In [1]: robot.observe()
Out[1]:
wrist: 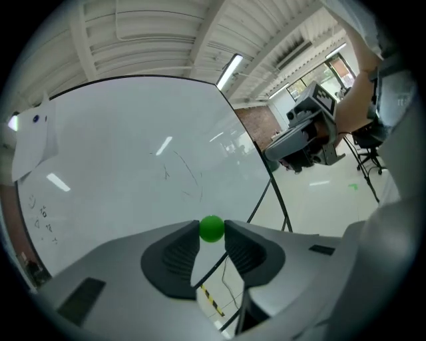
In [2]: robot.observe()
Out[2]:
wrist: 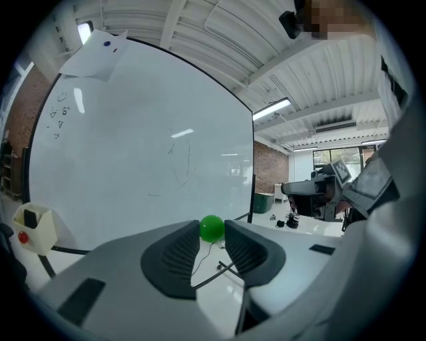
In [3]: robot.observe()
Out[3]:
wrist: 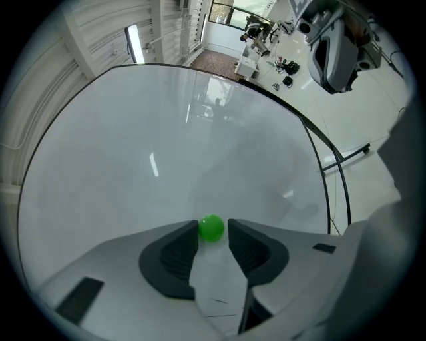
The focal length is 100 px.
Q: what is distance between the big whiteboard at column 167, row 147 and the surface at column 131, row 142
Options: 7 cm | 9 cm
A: 7 cm
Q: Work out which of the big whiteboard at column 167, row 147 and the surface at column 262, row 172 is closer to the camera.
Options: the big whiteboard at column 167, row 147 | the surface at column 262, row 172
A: the big whiteboard at column 167, row 147
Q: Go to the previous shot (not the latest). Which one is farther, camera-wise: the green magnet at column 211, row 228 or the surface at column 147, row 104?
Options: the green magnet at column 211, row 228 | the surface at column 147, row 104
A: the surface at column 147, row 104
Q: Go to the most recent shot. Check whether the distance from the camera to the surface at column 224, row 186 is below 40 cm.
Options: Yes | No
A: Yes
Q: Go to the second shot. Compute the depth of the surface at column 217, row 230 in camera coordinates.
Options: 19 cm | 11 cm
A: 11 cm
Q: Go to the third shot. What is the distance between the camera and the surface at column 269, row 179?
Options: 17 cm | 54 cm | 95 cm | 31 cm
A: 17 cm
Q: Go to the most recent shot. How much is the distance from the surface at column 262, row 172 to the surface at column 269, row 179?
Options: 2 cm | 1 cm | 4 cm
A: 2 cm
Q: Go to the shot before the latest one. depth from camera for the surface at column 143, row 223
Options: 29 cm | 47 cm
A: 29 cm
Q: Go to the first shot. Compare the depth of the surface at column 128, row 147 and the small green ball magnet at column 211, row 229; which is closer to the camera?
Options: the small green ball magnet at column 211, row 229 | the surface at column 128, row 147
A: the small green ball magnet at column 211, row 229
